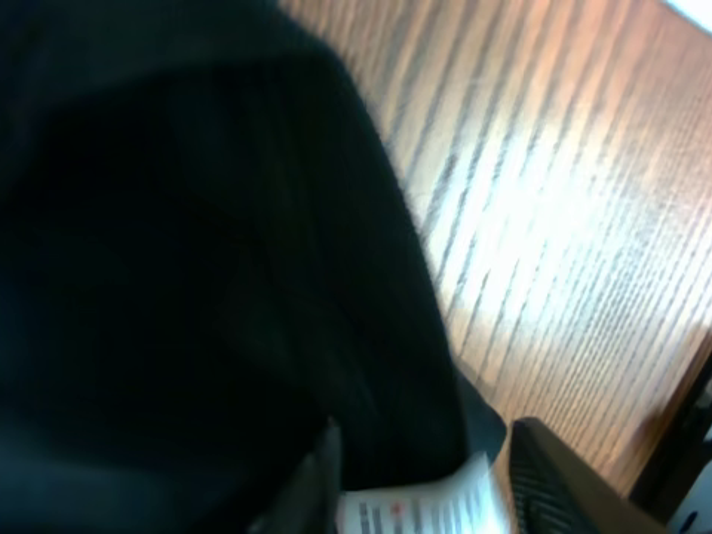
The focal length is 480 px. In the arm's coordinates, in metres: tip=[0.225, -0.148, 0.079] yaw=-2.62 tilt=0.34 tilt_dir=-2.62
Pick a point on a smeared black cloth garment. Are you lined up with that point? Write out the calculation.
Smeared black cloth garment: pixel (209, 378)
Spot straight below the gripper: (347, 274)
Error right in the image ≈ -0.049 m
Error up in the image ≈ -0.031 m
Image right, in the arm's axes = (cos(yaw), sin(yaw)) = (cos(-2.62), sin(-2.62)) = (-0.867, -0.498)
Image up, in the arm's axes = (-sin(yaw), cos(yaw)) = (0.498, -0.867)
Move = error right · image right + error up · image up = -0.049 · (-0.867, -0.498) + (-0.031) · (0.498, -0.867) = (0.027, 0.051) m
Target = tip + move = (0.225, -0.148) + (0.027, 0.051) = (0.252, -0.097) m
Distance to move = √(0.027² + 0.051²) = 0.058 m
Lined up (within 0.02 m)? 0.058 ≥ 0.02, so no
